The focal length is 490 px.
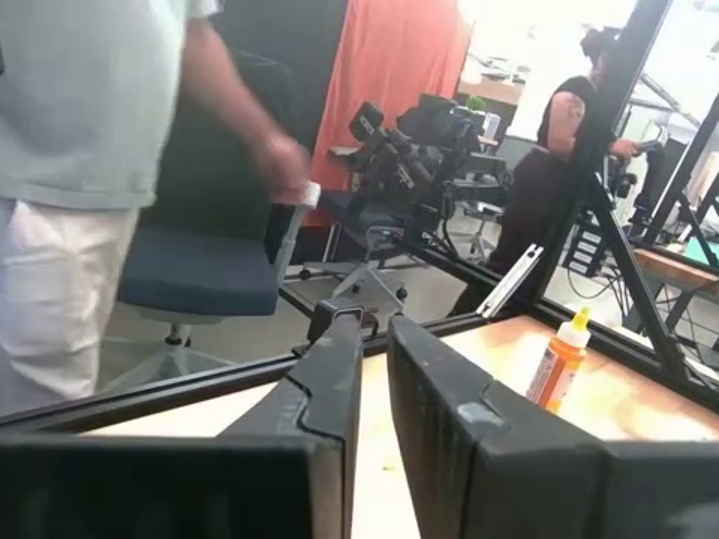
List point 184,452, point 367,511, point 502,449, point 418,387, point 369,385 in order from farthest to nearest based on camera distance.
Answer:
1. point 369,385
2. point 367,511
3. point 418,387
4. point 502,449
5. point 184,452

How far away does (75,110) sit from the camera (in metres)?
0.467

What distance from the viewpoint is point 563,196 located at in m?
0.806

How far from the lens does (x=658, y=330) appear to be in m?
0.727

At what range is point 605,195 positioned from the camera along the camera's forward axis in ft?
2.530

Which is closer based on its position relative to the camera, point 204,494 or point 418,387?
point 204,494

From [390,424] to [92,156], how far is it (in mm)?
410

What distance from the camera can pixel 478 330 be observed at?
28.63 inches

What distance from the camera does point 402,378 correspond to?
0.299ft

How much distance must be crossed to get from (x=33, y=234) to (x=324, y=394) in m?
0.538

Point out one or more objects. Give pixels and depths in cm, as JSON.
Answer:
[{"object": "person", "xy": [69, 136], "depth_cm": 47.5}]

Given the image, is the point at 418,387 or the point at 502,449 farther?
the point at 418,387

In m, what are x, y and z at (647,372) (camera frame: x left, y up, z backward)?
(-0.418, -0.150, -0.734)

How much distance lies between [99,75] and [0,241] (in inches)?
7.86

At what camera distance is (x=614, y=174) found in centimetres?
79.6

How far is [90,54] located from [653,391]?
2.617 feet

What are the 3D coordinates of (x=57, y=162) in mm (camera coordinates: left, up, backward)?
(313, 111, -479)

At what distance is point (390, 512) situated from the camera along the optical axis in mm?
335
